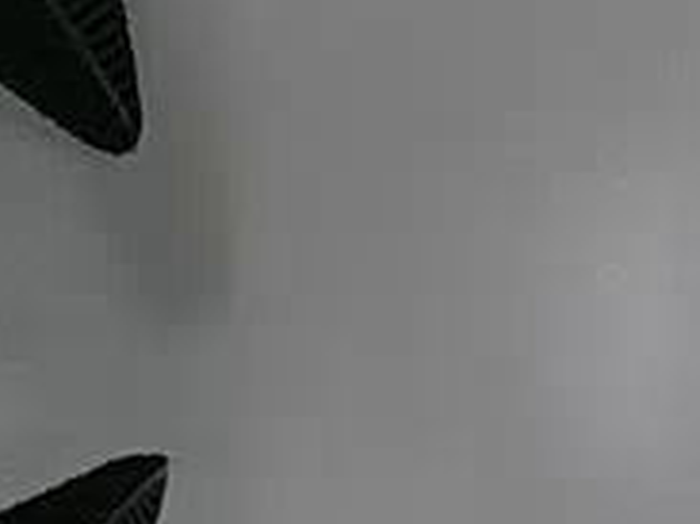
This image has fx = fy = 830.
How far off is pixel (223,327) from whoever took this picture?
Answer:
That's 20.9 cm.
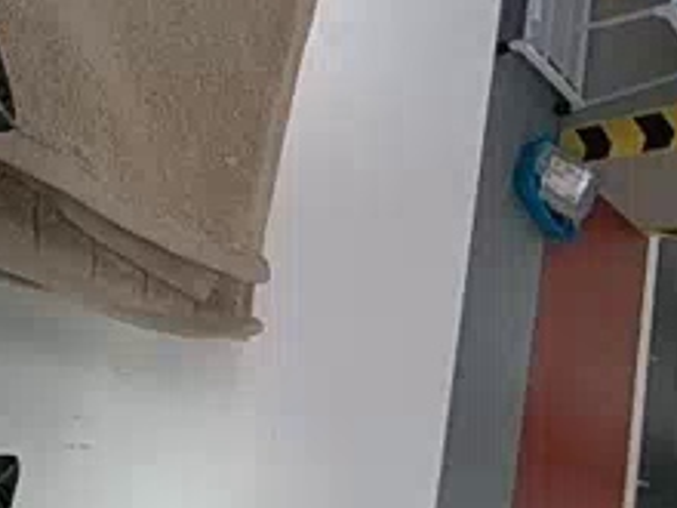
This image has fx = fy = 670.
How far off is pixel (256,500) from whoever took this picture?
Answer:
That's 35.5 cm.
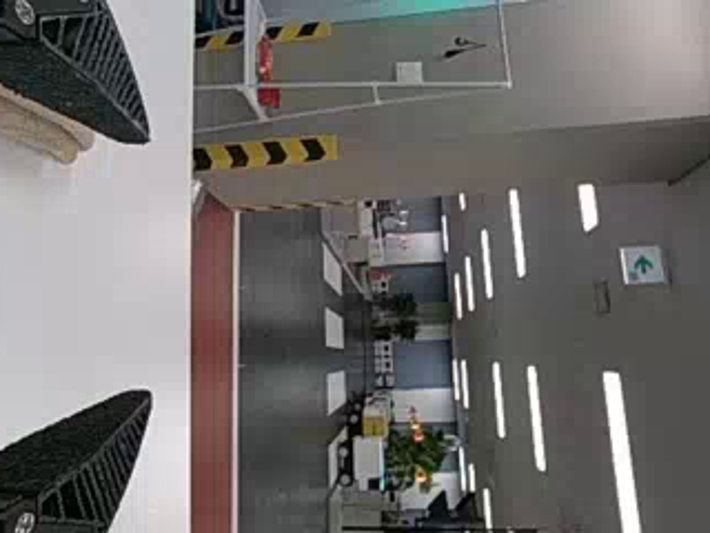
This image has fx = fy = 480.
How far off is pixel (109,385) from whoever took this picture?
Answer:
That's 42.3 cm.
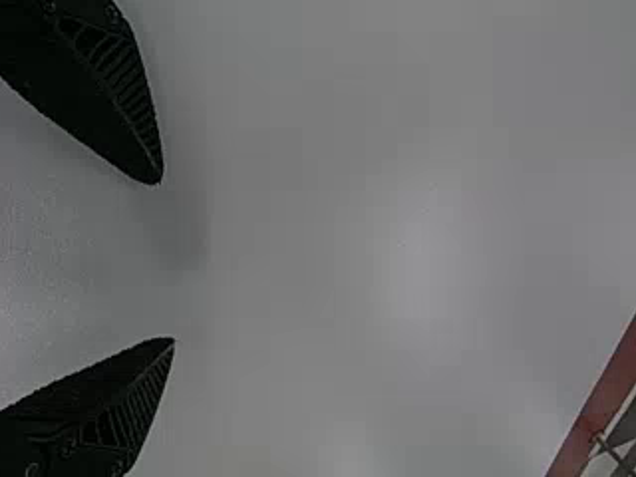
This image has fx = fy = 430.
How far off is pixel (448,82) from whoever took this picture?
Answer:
That's 19.7 cm.
